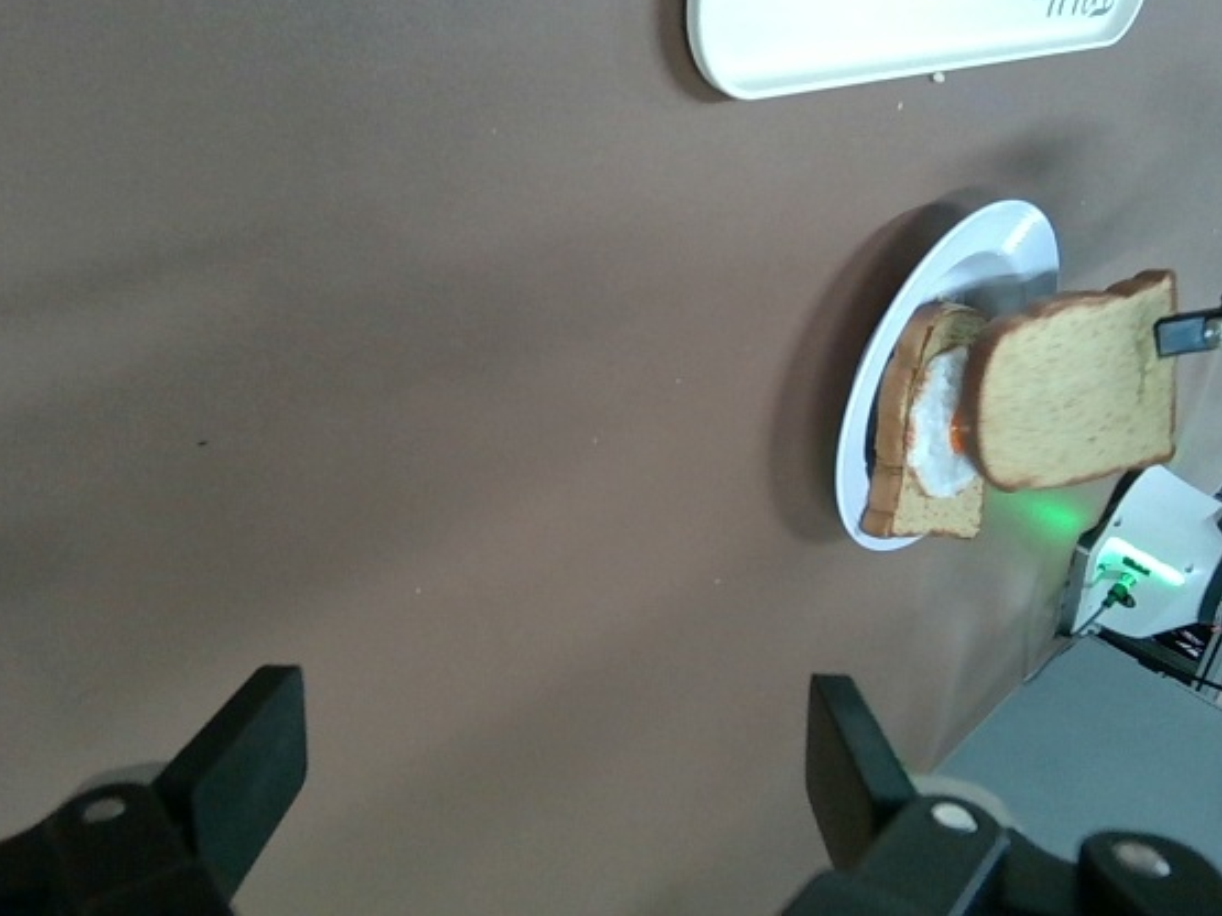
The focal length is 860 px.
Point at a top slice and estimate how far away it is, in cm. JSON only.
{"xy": [1068, 386], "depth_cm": 48.2}
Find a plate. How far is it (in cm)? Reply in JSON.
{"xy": [994, 265], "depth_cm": 50.1}
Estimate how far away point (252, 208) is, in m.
0.246
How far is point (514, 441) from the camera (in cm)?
34.4
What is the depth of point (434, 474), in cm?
32.5
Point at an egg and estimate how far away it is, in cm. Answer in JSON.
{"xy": [936, 459], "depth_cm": 49.3}
